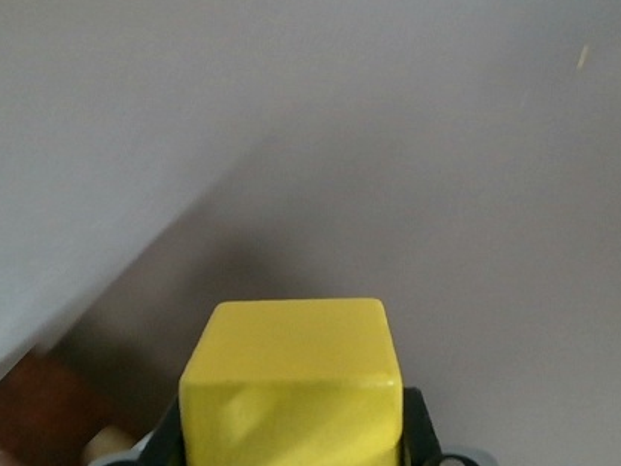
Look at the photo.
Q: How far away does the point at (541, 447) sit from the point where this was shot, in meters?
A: 0.477 m
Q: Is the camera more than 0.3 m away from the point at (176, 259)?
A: yes
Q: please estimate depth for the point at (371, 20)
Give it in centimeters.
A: 36.6 cm
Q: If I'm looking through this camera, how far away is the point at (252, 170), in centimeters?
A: 40.6 cm
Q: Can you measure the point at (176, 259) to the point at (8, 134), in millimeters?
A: 145 mm
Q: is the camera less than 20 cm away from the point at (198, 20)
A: no
